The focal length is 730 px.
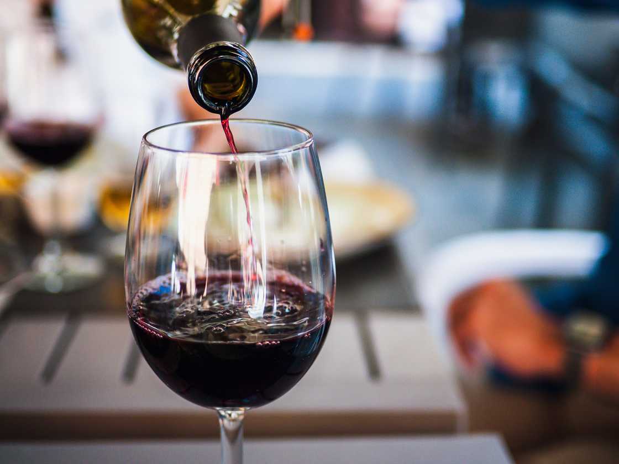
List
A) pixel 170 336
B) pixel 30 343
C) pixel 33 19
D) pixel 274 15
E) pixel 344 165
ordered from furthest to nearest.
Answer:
pixel 33 19, pixel 344 165, pixel 30 343, pixel 274 15, pixel 170 336

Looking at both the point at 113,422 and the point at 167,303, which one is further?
the point at 113,422

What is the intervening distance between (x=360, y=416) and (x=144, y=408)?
0.20 meters

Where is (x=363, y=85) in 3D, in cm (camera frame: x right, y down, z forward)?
(44, -119, 598)

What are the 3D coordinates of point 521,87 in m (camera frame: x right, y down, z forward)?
(1.48, -1.01, 5.11)

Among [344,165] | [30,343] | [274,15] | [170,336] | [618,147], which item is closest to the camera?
[170,336]

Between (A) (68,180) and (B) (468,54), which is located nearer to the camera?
(A) (68,180)

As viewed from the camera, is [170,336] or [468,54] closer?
[170,336]

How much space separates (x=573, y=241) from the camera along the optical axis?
1739mm

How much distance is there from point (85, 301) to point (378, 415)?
414mm

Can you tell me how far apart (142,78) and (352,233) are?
2.62 ft

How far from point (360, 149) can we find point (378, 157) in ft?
0.42

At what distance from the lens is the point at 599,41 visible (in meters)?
4.25

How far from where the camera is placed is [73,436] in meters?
0.66

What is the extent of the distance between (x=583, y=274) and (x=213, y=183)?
1.42 meters

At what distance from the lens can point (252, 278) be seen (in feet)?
1.48

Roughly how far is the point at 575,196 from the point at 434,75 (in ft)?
7.87

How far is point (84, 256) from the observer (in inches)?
40.1

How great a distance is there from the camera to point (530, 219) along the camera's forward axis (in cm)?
371

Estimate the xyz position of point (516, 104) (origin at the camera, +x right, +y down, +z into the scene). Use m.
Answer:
(1.45, -0.89, 5.12)

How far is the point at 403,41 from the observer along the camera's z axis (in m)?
5.82

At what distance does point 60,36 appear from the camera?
0.95 m

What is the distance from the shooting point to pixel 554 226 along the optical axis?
3.45 meters
